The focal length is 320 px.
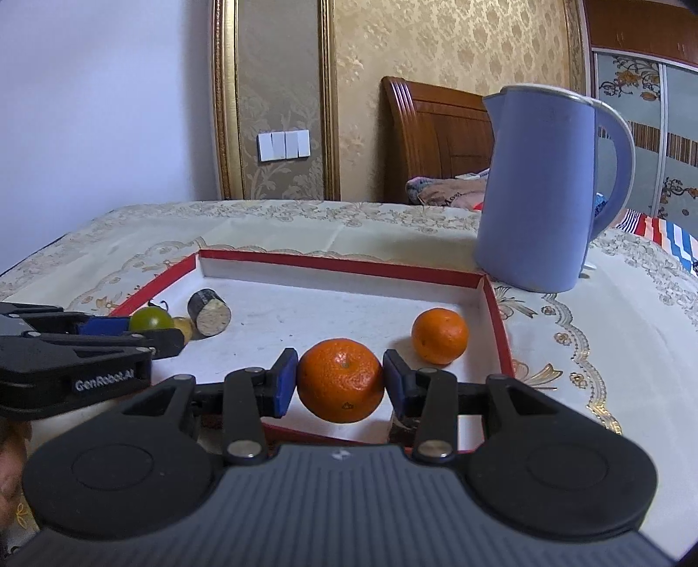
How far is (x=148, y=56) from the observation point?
28.18 inches

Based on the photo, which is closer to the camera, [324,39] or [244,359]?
[244,359]

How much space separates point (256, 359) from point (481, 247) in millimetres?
298

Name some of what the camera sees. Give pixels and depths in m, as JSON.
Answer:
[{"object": "dimpled orange tangerine", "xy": [340, 380], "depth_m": 0.119}, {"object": "matte blue plastic jug", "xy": [540, 192], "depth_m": 0.296}]

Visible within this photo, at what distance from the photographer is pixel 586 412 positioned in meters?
0.170

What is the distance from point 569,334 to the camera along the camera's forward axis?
0.249 m

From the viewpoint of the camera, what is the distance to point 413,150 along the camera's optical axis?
1.151 m

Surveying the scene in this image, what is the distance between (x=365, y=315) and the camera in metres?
0.293

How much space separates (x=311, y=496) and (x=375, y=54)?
4.446 ft

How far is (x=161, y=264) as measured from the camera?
1.305 ft

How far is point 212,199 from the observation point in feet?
3.377

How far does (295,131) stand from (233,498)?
42.58 inches

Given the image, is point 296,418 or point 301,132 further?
point 301,132

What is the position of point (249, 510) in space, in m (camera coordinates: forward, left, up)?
(0.040, 0.014, -0.037)

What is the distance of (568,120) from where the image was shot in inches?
9.93

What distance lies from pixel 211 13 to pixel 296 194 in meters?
0.697

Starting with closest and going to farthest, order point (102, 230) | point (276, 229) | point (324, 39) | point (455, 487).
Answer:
point (455, 487) → point (276, 229) → point (102, 230) → point (324, 39)

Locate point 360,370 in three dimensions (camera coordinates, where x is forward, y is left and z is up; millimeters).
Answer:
(123, -8, -37)
